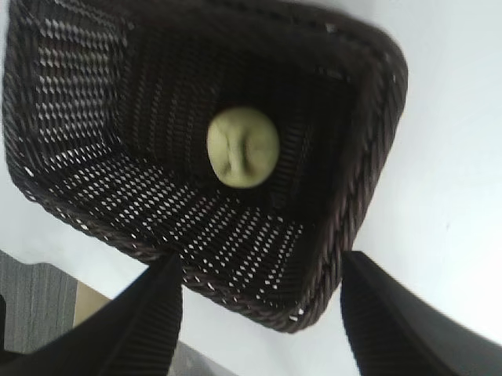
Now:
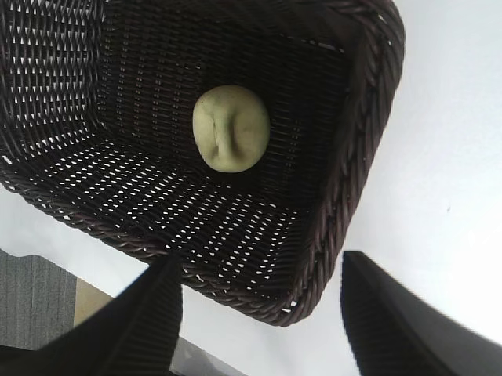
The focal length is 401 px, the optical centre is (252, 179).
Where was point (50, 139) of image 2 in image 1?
[69, 152]
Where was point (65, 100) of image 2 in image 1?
[85, 117]
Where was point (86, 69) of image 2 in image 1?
[107, 88]
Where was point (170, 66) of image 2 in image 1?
[186, 87]
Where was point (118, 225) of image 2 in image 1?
[133, 235]
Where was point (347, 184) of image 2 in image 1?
[354, 202]
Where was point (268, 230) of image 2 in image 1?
[276, 243]
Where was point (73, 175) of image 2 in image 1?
[91, 186]
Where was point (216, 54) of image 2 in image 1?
[231, 78]
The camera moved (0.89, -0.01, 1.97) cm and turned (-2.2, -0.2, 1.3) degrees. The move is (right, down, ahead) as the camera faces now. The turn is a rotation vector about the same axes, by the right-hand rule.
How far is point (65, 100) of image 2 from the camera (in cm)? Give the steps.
Same point in image 1: (85, 117)
Lens distortion: small
Corrected for the turn = (85, 117) rotated by (2.2, 0.2, -1.3) degrees = (84, 105)
Parallax in x = 84 - 65 = 19 px
Pixels from centre = 84 - 252 = -168 px
Depth = (focal length · move right - pixels from centre · move ahead) / parallax = (401 · 0.89 - (-168) · 1.97) / 19 = (356.89 - (-330.96)) / 19 = 687.85 / 19 = 36.2 cm
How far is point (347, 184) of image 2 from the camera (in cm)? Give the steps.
Same point in image 1: (354, 202)
Lens distortion: small
Corrected for the turn = (354, 202) rotated by (2.2, 0.2, -1.3) degrees = (356, 184)
Parallax in x = 356 - 347 = 9 px, too small to triangulate
Estimated depth ≈ 20.3 cm
